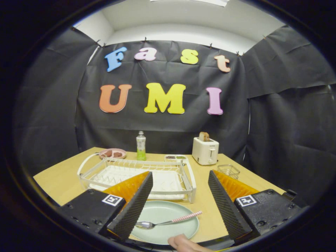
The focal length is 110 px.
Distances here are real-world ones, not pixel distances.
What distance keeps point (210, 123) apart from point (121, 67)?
3.547ft

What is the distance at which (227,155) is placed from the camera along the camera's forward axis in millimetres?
966

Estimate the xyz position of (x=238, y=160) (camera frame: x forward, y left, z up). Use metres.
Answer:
(0.959, -0.727, -0.416)

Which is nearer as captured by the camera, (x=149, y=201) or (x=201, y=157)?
(x=149, y=201)

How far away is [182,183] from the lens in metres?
0.41

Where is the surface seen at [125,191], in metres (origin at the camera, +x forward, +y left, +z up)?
(0.087, 0.045, -0.073)

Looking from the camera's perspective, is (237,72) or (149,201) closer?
(149,201)

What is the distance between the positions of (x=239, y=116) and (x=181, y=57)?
0.92 m

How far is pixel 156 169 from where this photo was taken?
1.774 ft

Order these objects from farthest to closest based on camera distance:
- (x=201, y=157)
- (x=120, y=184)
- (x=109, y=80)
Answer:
1. (x=109, y=80)
2. (x=201, y=157)
3. (x=120, y=184)

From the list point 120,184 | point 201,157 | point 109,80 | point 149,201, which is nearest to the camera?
point 120,184

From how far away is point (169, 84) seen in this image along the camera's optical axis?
3.100ft

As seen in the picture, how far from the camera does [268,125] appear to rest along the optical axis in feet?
2.17

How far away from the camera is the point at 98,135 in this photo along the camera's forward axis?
2.964 ft

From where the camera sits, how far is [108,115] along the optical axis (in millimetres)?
911

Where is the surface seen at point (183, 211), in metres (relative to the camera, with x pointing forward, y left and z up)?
(0.229, -0.032, -0.278)

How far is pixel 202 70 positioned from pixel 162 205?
1214 mm

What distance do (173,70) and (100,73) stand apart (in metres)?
0.78

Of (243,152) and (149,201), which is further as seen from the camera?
(243,152)

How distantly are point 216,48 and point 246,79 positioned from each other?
1.909 feet

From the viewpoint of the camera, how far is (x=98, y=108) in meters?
0.90

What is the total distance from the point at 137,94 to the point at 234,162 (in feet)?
3.23

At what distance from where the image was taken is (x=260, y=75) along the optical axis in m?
0.70
